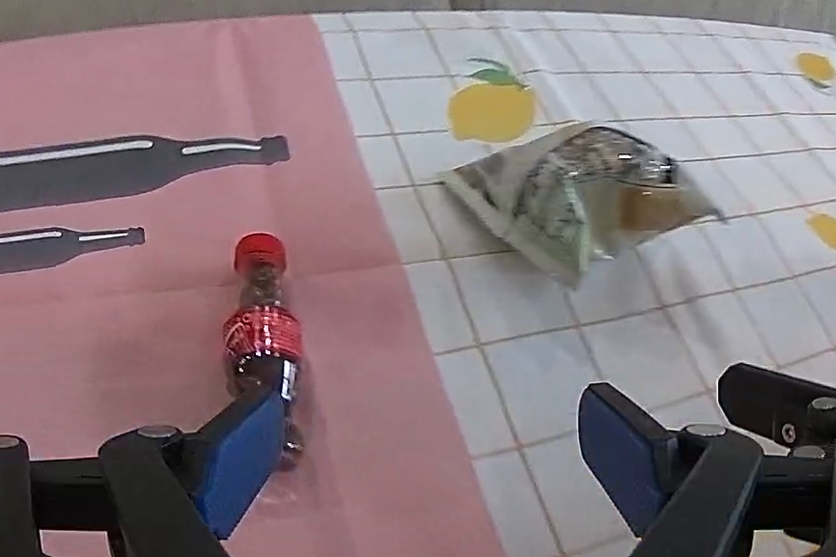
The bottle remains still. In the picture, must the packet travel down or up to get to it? down
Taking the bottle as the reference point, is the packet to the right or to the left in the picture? right
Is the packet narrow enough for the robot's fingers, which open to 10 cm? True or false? true
